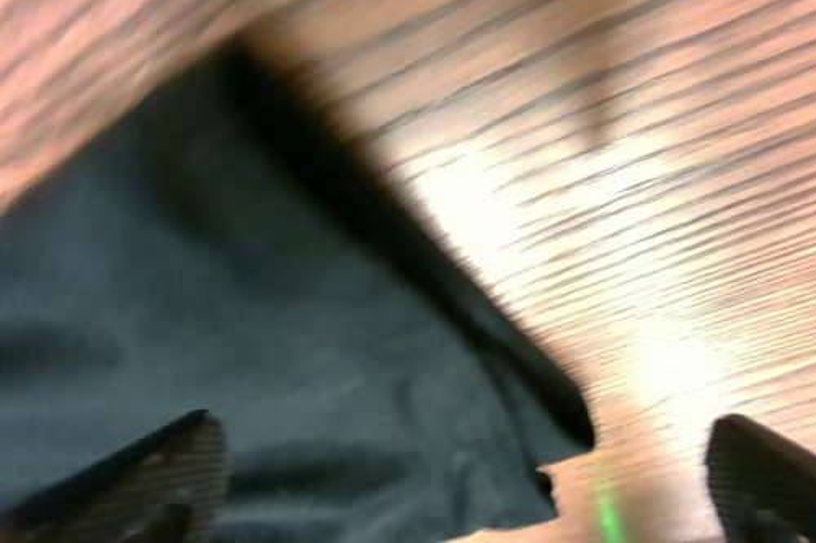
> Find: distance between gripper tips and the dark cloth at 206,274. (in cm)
I'd put it at 8.3 cm.
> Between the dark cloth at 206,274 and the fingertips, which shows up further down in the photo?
The fingertips are further down in the photo.
